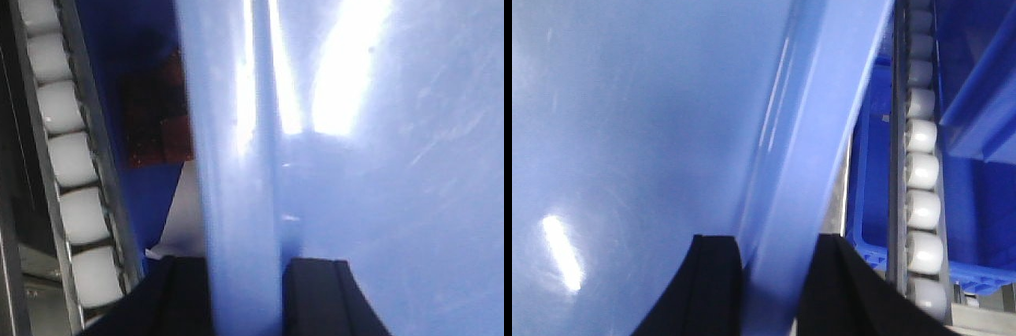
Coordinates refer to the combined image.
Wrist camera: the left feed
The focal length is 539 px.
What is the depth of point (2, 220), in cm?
30.4
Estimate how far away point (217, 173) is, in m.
0.09
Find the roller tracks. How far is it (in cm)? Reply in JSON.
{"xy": [60, 117], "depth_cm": 32.9}
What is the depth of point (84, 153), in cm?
31.9
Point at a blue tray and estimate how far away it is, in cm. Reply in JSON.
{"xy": [431, 160], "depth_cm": 14.8}
